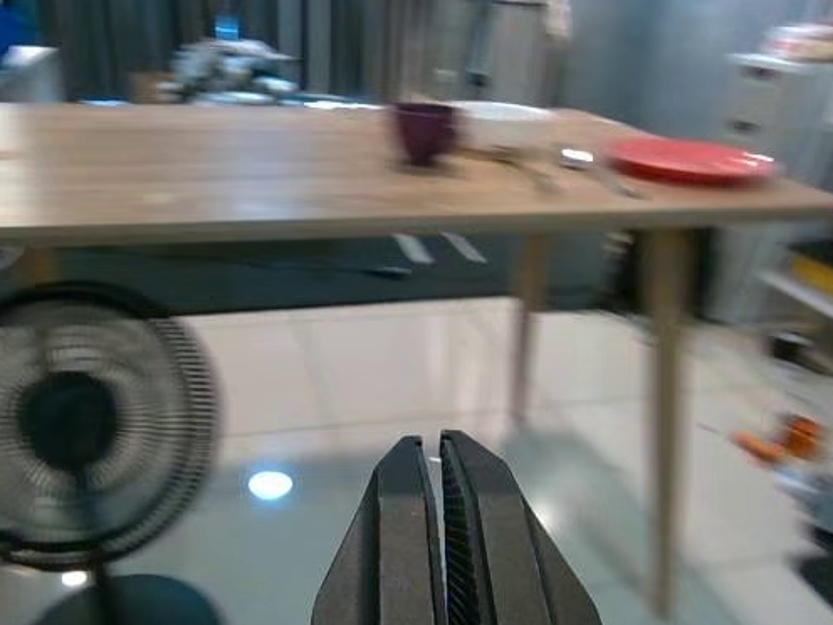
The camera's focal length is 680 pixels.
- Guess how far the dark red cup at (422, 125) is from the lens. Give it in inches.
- Maybe 31.3 inches.
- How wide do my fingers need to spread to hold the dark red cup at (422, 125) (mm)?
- 68 millimetres
